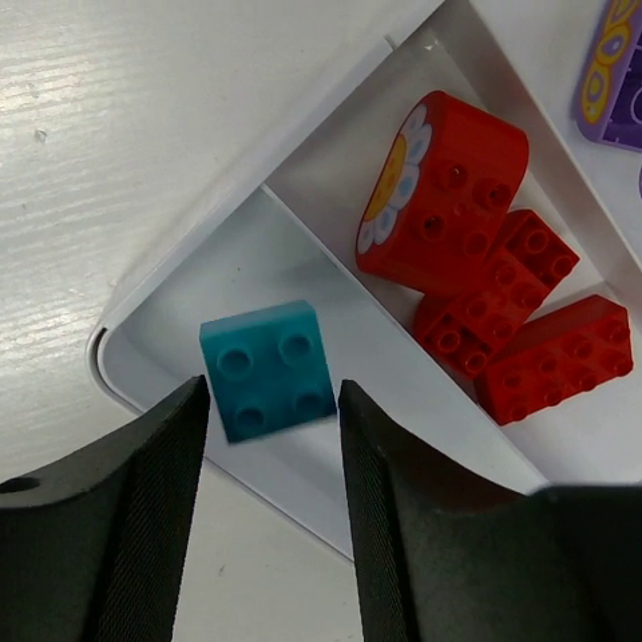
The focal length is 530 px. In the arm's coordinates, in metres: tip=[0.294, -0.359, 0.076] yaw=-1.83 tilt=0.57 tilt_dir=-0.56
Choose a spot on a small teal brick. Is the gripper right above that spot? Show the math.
Small teal brick: at (265, 361)
Where the gripper would land: (271, 386)
Offset right in the picture ≈ -0.001 m
Offset up in the picture ≈ 0.009 m
Picture right, in the arm's axes = (cos(yaw), sin(yaw)) = (cos(-1.83), sin(-1.83)) = (-0.256, -0.967)
Picture up, in the arm's axes = (-sin(yaw), cos(yaw)) = (0.967, -0.256)
Move = offset right × picture right + offset up × picture up = -0.001 × (-0.256, -0.967) + 0.009 × (0.967, -0.256) = (0.009, -0.001) m
Goal = tip + move = (0.294, -0.359) + (0.009, -0.001) = (0.303, -0.360) m
Distance to move = √(0.009² + (-0.001)²) = 0.009 m
Lined up (within 0.02 m)? 0.009 < 0.02, so yes
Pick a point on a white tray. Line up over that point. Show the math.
White tray: at (257, 246)
Where the gripper would land: (271, 386)
Offset right in the picture ≈ 0.002 m
Offset up in the picture ≈ 0.030 m
Picture right, in the arm's axes = (cos(yaw), sin(yaw)) = (cos(-1.83), sin(-1.83)) = (-0.256, -0.967)
Picture up, in the arm's axes = (-sin(yaw), cos(yaw)) = (0.967, -0.256)
Move = offset right × picture right + offset up × picture up = 0.002 × (-0.256, -0.967) + 0.030 × (0.967, -0.256) = (0.028, -0.010) m
Goal = tip + move = (0.294, -0.359) + (0.028, -0.010) = (0.322, -0.369) m
Distance to move = √(0.028² + (-0.010)²) = 0.030 m
Lined up already (within 0.02 m)? 0.030 ≥ 0.02, so no
